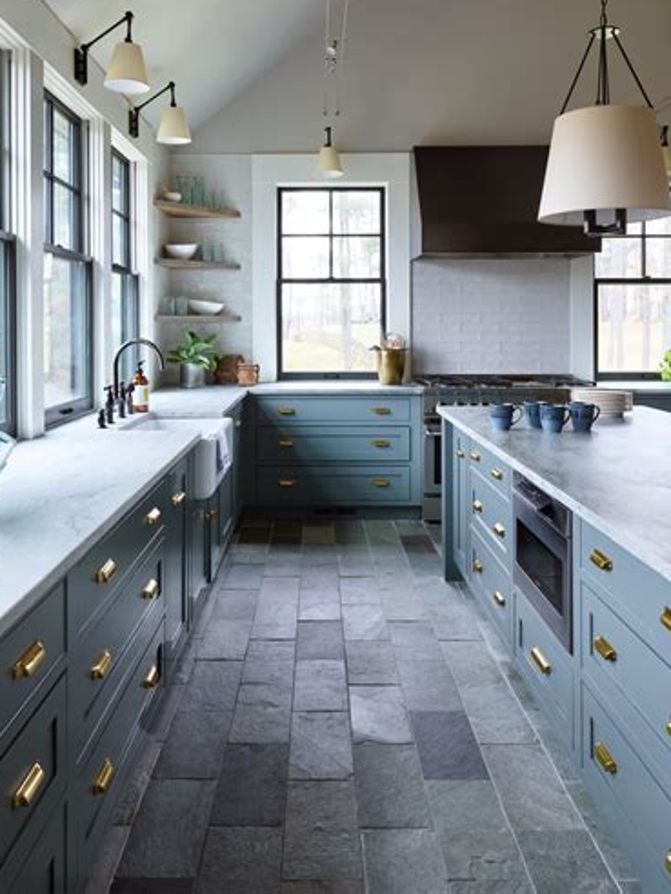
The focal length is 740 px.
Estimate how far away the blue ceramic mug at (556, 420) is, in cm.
309.4
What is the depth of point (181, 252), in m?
5.590
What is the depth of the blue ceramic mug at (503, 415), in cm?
315.0
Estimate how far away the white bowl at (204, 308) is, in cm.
570.7
